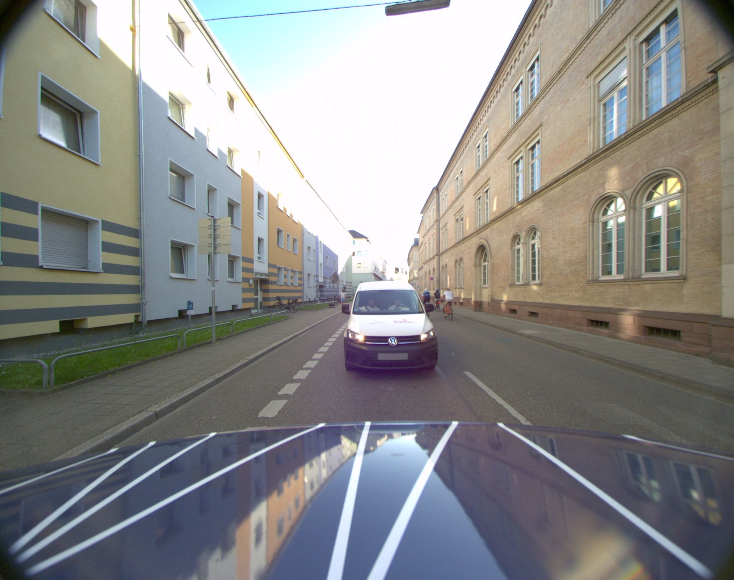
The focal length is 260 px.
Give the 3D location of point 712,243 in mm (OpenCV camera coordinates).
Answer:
(7328, -1046, 5499)

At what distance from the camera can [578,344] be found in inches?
304

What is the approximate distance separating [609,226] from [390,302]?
26.2 feet

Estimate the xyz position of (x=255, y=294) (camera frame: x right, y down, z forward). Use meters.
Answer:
(-7.09, 0.11, 16.17)

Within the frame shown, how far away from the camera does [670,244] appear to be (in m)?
6.57

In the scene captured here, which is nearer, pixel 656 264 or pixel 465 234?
pixel 656 264

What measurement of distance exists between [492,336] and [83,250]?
1280cm

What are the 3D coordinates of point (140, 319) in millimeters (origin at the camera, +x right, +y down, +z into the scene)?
(-6773, 799, 7654)

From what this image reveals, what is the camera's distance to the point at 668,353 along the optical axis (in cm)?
620

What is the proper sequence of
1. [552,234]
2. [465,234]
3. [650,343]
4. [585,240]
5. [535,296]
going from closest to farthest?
[650,343]
[585,240]
[552,234]
[535,296]
[465,234]

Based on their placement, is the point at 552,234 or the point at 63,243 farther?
the point at 552,234

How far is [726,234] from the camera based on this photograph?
4.97 meters

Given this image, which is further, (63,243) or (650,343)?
(650,343)

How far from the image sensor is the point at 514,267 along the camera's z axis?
13.9 m

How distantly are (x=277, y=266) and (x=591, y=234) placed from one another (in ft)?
55.3

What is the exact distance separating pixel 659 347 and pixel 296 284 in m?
21.4

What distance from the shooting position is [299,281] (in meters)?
23.1

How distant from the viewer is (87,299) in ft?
20.9

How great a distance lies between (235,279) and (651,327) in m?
15.8

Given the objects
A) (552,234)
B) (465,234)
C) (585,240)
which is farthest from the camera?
(465,234)

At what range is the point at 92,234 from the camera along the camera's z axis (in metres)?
6.58

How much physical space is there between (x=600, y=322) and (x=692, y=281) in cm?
267

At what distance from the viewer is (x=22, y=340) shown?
5.17 metres
